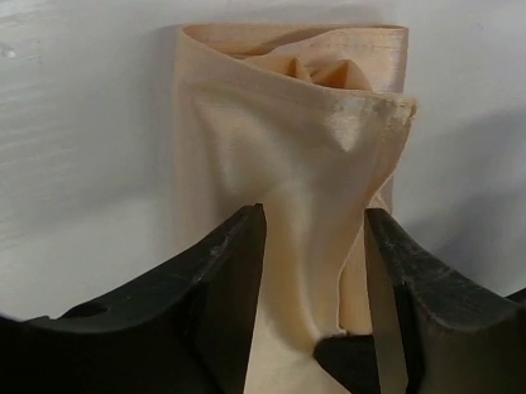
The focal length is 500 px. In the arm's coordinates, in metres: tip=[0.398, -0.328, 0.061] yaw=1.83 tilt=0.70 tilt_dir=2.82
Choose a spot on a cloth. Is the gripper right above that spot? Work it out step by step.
Cloth: pixel (293, 120)
Going straight down, the gripper lands at: (281, 184)
Error right in the picture ≈ 0.003 m
Error up in the picture ≈ 0.024 m
Picture right, in the arm's axes = (cos(yaw), sin(yaw)) = (cos(1.83), sin(1.83)) = (-0.256, 0.967)
Picture up, in the arm's axes = (-sin(yaw), cos(yaw)) = (-0.967, -0.256)
Move = error right × picture right + error up × picture up = 0.003 × (-0.256, 0.967) + 0.024 × (-0.967, -0.256) = (-0.024, -0.003) m
Target = tip + move = (0.398, -0.328) + (-0.024, -0.003) = (0.374, -0.331) m
Length of the move = √((-0.024)² + (-0.003)²) = 0.024 m
Lined up (within 0.02 m)? 0.024 ≥ 0.02, so no
